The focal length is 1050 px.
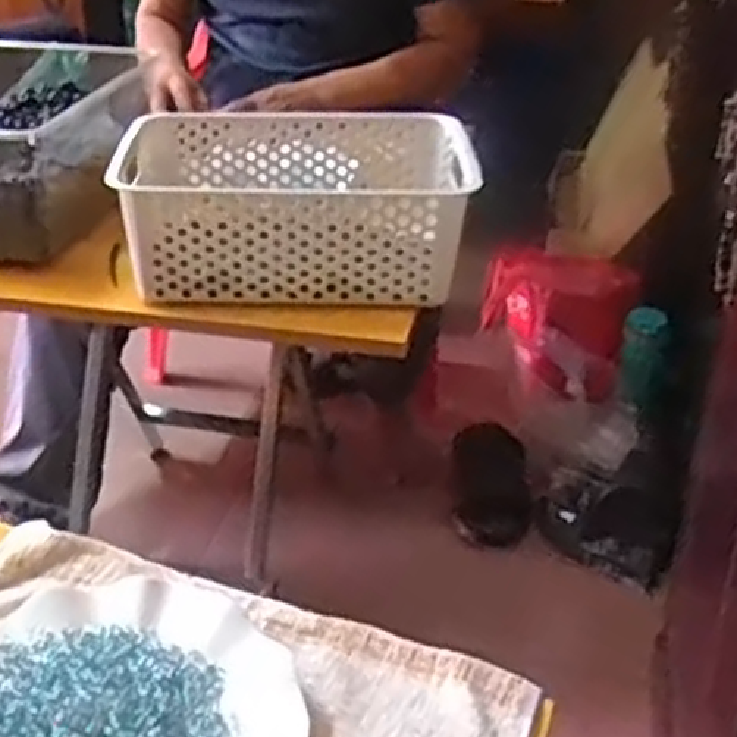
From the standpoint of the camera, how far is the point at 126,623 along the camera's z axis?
537mm

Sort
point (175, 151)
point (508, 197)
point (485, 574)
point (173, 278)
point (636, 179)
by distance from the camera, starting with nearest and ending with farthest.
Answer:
point (173, 278), point (175, 151), point (485, 574), point (636, 179), point (508, 197)

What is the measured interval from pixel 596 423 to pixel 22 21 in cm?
200.7

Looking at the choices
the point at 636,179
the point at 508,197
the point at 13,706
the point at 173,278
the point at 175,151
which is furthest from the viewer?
the point at 508,197

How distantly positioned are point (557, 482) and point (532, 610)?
17.0 cm

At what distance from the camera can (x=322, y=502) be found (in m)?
1.446

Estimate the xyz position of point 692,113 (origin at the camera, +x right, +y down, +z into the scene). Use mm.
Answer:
(444, -353, 1472)

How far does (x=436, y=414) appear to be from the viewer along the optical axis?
4.910 feet

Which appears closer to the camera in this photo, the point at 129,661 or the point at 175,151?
the point at 129,661

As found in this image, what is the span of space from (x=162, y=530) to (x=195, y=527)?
48 millimetres

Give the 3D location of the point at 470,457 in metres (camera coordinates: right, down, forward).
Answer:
(0.135, 0.118, 1.434)

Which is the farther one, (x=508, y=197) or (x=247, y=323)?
(x=508, y=197)

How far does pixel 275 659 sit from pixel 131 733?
0.079 metres

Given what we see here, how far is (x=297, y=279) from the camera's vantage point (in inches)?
34.51

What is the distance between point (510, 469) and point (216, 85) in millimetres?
683

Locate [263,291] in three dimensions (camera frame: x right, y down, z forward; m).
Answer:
(-0.090, -0.066, 0.884)

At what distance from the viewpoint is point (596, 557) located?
55.07 inches

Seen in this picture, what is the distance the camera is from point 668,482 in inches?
56.62

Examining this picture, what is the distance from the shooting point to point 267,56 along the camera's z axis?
4.761 ft

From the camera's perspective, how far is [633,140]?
167.9cm

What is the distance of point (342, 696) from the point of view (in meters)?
0.525

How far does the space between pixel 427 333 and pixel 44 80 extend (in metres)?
0.639

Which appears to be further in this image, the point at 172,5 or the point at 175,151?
the point at 172,5
